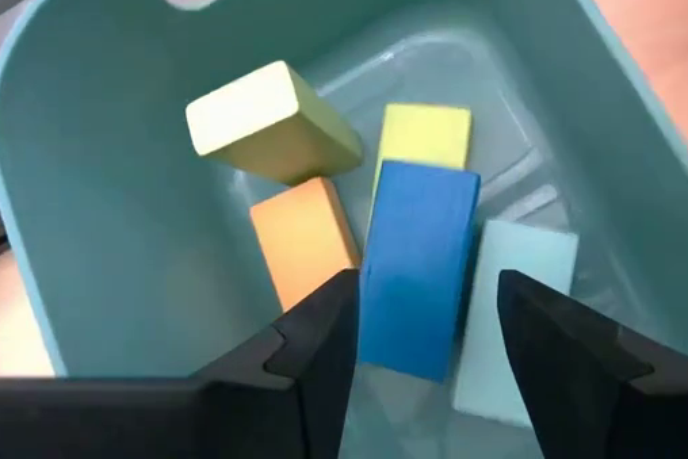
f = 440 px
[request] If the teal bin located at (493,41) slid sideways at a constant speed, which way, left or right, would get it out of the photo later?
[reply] Left.
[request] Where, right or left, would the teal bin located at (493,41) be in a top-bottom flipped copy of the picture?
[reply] Right.
